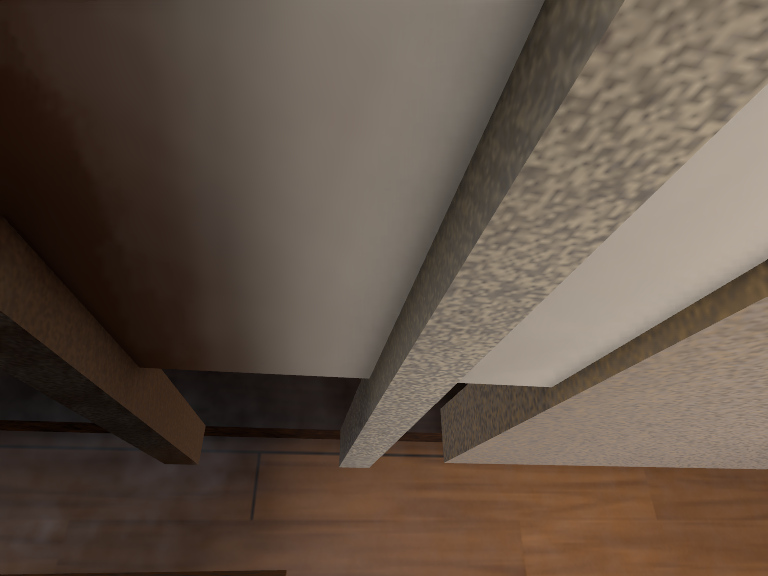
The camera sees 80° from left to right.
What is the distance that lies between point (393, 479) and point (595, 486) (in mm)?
476

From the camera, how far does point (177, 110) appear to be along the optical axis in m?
0.174

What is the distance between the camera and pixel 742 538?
105.7cm

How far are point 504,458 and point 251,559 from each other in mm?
522

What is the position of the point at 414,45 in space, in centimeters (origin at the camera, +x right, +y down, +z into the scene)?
(1.0, -8.1, 15.2)

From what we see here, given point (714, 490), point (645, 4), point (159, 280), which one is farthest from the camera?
point (714, 490)

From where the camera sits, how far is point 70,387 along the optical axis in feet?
1.153

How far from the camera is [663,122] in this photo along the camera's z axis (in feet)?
0.426

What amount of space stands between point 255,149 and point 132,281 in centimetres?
15.3

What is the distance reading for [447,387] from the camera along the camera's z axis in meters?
0.357

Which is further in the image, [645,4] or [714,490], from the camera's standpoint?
[714,490]

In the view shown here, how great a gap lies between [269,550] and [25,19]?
0.961m

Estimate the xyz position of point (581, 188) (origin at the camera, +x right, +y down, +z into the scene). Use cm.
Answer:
(6.7, -3.4, 15.4)

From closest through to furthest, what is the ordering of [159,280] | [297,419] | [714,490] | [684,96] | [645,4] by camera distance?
[645,4], [684,96], [159,280], [297,419], [714,490]

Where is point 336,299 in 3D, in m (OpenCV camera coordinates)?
(-0.032, 0.008, 0.312)

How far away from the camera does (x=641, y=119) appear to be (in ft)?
0.423

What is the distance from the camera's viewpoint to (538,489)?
1032mm

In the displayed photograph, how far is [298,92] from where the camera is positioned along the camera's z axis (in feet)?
0.549

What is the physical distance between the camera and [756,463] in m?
0.877

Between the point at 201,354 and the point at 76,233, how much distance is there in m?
0.182

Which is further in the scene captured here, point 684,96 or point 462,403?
point 462,403

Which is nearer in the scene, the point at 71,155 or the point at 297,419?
the point at 71,155

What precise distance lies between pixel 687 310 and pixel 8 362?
1.527ft
